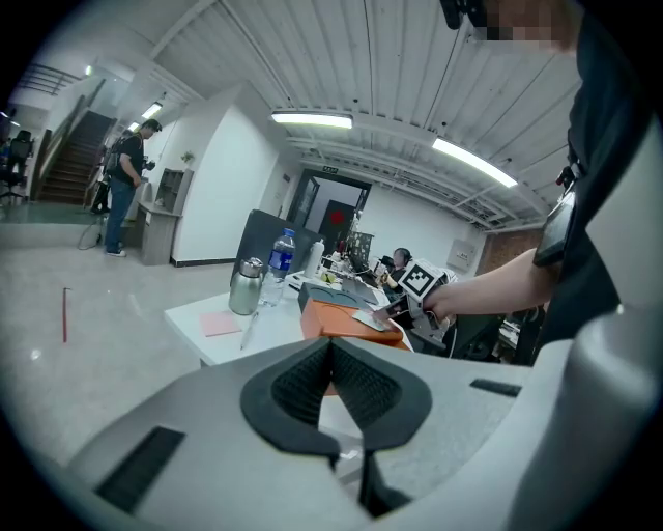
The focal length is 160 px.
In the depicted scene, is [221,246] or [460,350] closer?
[460,350]

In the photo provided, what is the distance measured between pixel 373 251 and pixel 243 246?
11.568 ft

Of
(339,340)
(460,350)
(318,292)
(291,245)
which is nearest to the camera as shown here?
(339,340)

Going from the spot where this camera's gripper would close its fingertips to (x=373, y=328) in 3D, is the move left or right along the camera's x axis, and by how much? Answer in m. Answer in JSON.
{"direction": "right", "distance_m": 0.101}

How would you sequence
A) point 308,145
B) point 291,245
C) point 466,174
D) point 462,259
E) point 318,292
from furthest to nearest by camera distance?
1. point 462,259
2. point 308,145
3. point 466,174
4. point 318,292
5. point 291,245

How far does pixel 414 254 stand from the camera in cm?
342.5

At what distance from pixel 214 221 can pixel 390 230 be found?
11.601 feet

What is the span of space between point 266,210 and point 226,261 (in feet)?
4.683

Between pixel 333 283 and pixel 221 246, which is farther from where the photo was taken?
pixel 221 246

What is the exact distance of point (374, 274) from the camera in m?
1.382

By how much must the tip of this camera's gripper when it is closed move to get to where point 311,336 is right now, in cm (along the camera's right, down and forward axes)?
(-5.1, 10.4, 20.9)

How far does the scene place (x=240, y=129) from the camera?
5.544 feet

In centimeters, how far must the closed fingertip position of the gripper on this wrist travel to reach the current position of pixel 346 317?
29.7

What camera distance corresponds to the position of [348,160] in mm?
3234

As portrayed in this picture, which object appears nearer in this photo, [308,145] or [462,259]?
[308,145]

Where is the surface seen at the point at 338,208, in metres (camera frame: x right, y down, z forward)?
(0.176, -1.391, 3.839)

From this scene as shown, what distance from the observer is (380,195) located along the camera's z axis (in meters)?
3.565

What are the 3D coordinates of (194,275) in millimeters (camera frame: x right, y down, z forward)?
(-1892, 161, 1754)

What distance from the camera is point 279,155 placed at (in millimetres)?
2779

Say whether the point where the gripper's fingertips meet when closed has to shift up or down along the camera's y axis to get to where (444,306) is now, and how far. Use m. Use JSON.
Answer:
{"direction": "down", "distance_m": 0.036}

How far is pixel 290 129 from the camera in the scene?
8.198ft

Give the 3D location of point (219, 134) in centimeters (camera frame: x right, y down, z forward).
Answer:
(-148.2, -171.3, 144.2)

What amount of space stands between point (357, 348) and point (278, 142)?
3.632 m

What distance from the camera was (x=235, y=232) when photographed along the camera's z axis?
102.07 inches

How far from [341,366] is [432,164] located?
333.4 cm

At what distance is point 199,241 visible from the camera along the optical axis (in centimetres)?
192.4

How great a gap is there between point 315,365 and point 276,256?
0.364m
